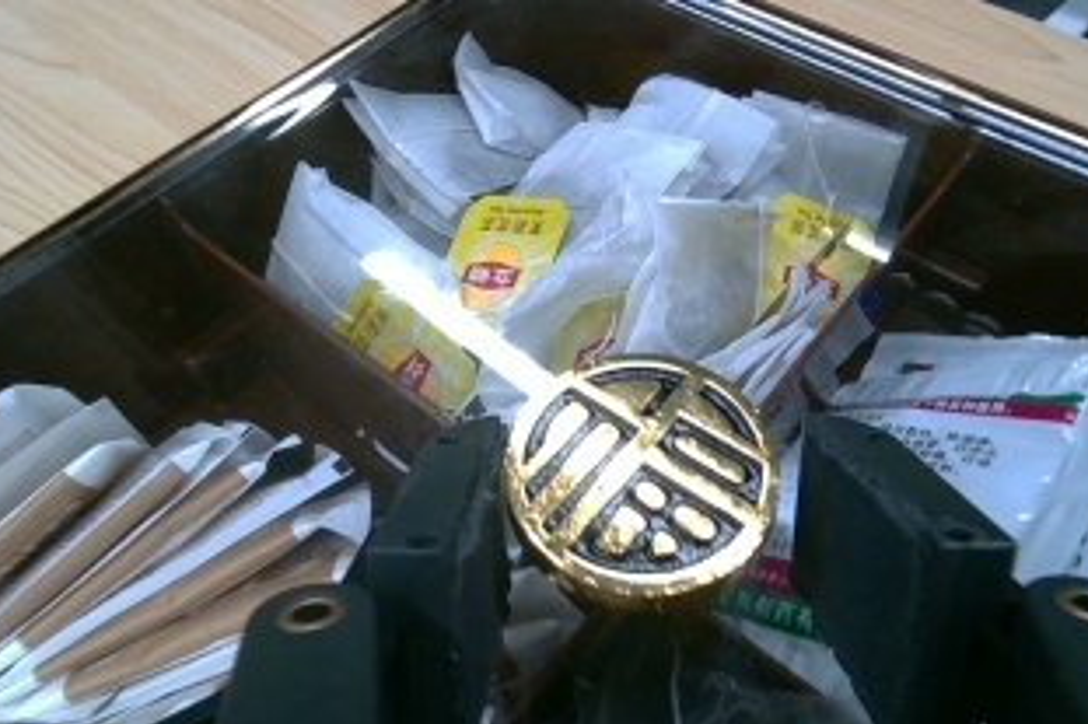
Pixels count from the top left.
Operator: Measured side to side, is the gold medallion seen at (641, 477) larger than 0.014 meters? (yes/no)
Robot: yes
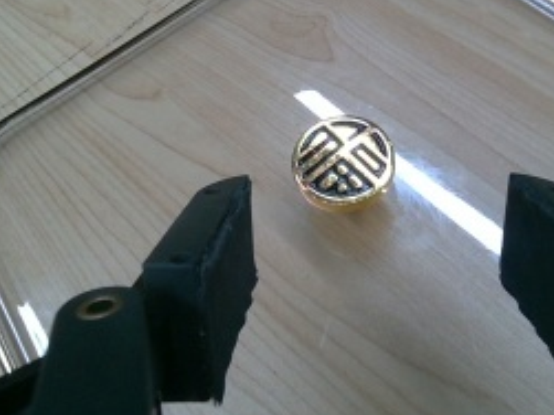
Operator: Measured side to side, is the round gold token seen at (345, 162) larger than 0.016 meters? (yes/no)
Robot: yes
